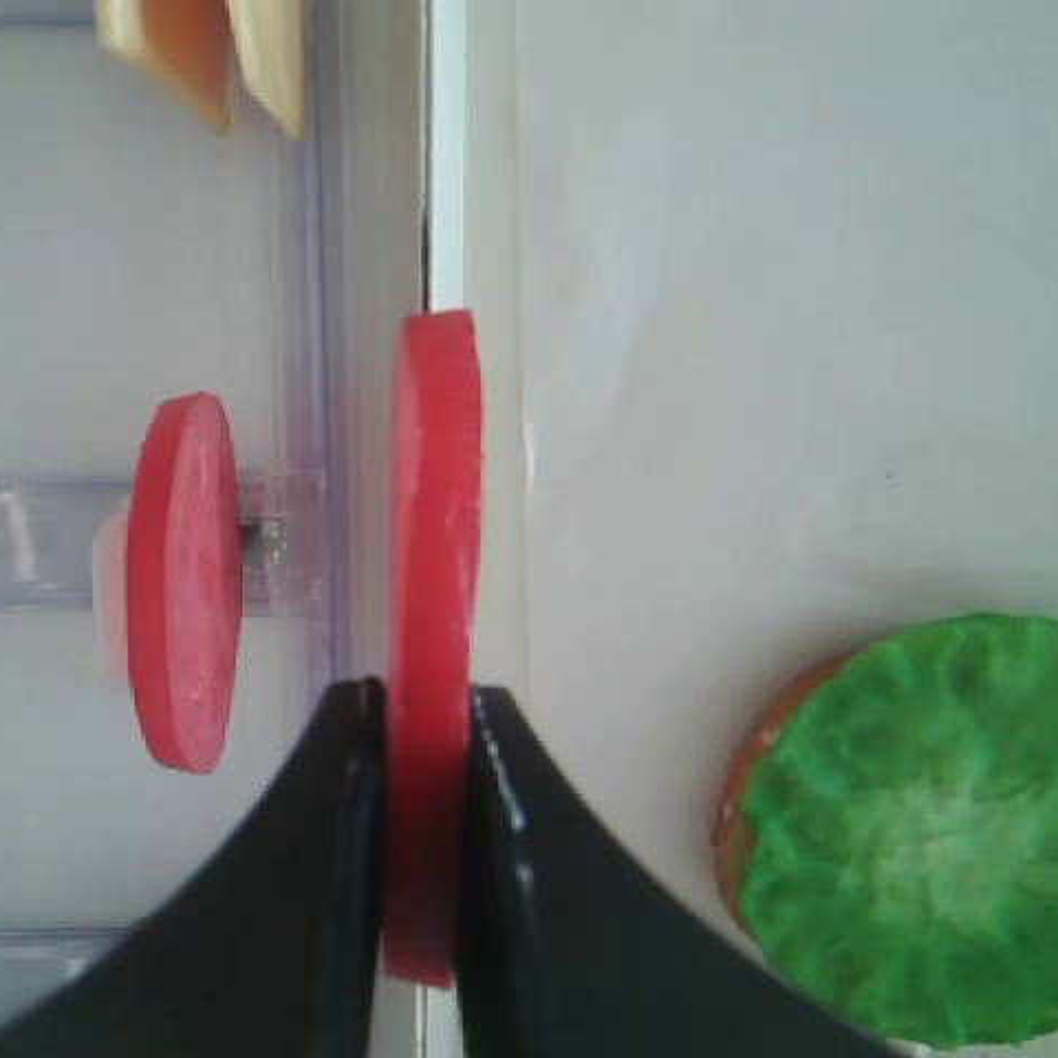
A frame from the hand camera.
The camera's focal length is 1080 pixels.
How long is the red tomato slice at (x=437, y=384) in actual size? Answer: 6.4 cm
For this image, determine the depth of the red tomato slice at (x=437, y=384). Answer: 10.0 cm
